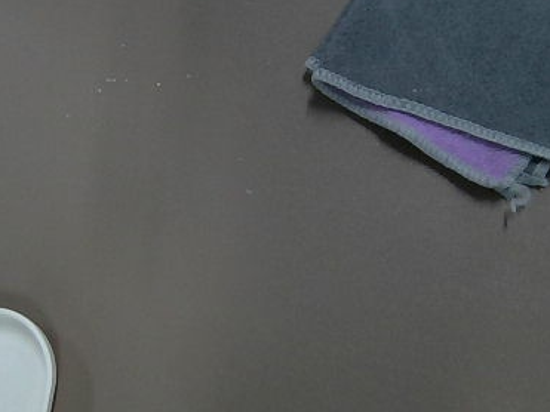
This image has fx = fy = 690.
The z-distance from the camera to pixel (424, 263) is 32.1 cm.
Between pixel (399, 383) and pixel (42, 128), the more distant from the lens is pixel (42, 128).
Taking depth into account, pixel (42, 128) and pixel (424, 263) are 21.4 cm apart.
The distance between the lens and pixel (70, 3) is 38.6 cm.
